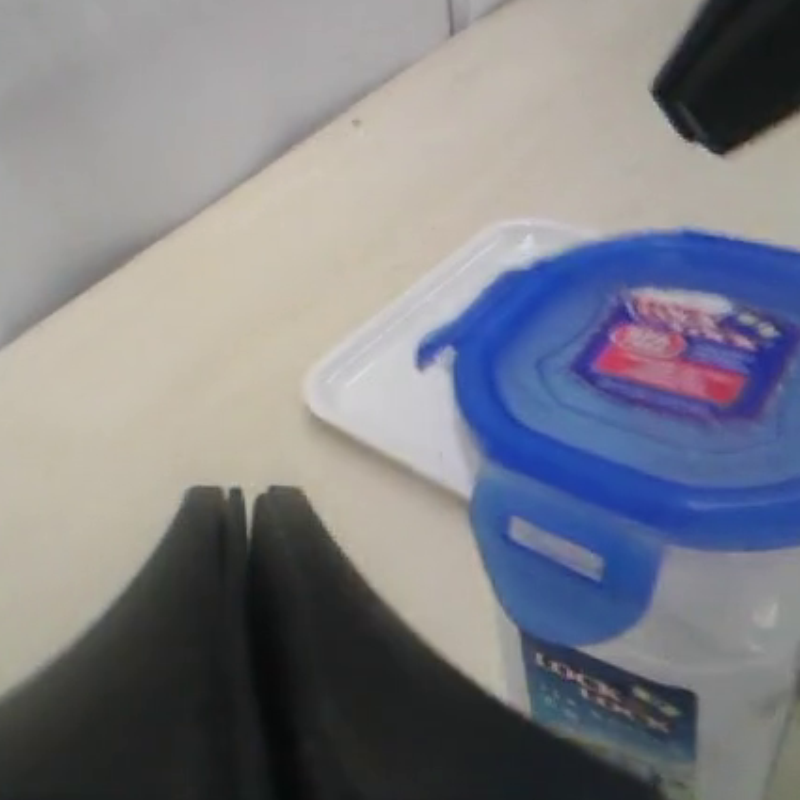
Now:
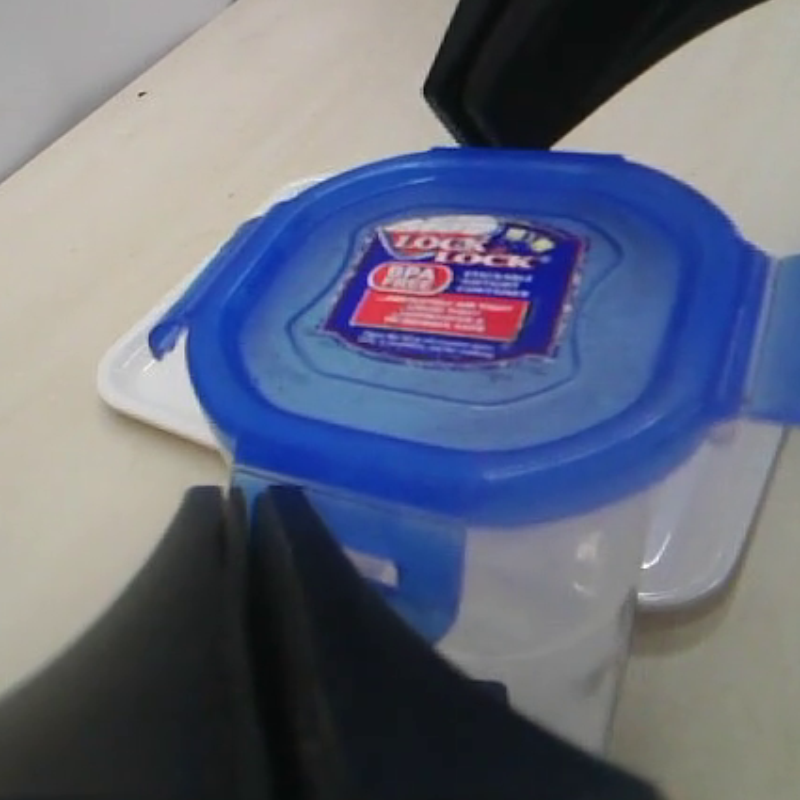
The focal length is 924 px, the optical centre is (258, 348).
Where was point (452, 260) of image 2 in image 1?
[687, 332]
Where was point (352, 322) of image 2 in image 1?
[593, 369]
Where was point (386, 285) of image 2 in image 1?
[626, 343]
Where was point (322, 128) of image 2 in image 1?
[529, 172]
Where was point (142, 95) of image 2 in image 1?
[356, 123]
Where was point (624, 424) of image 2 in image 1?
out of view
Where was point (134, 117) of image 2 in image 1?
[348, 145]
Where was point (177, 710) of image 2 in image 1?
on the gripper
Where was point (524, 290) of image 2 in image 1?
[745, 368]
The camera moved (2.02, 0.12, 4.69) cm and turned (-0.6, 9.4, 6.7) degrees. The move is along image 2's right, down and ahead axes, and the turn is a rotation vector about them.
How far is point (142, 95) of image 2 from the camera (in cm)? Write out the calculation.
Match in image 1: (356, 123)
Lens distortion: small
With the camera's turn undone = (356, 123) rotated by (0.6, -9.4, -6.7) degrees = (177, 112)
Parallax in x = 177 - 142 = 35 px
Pixels from centre = 177 - 258 = -81 px
Depth = (focal length * move right - pixels from centre * move ahead) / parallax = (924 * 2.02 - (-81) * 4.69) / 35 = (1866.48 - (-379.89)) / 35 = 2246.37 / 35 = 64.2 cm
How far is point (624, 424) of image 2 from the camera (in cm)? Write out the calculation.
Match in image 1: out of view, so can't triangulate
Estimated depth ~ 12.0 cm
